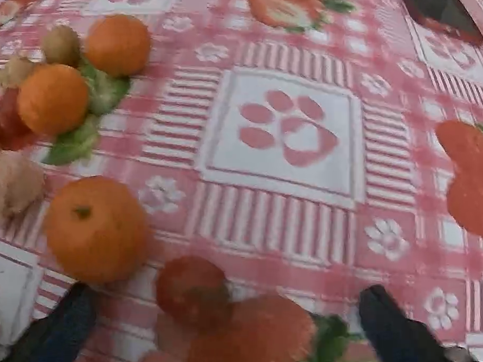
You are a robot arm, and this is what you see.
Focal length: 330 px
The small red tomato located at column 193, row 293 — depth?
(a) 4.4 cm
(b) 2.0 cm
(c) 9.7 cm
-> c
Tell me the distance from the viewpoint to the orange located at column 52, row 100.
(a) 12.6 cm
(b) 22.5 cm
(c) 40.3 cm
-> a
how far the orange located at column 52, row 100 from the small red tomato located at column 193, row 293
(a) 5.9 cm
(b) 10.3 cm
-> b
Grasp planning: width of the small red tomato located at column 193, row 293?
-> 2.3 cm
